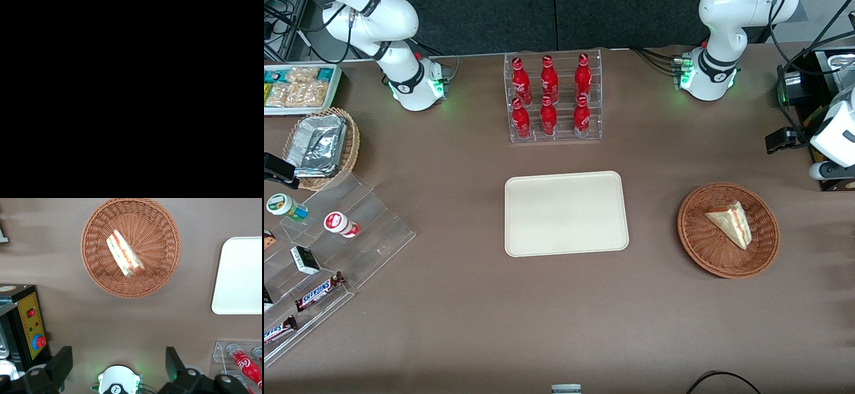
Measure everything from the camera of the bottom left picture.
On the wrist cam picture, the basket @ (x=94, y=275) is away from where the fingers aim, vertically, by 2.6 inches up.
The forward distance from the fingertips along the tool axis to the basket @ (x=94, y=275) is 14.0 inches.
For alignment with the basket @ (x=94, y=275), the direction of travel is left.
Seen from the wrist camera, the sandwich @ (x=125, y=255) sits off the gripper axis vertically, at 4.8 inches up.
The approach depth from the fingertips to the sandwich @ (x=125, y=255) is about 11.3 inches.
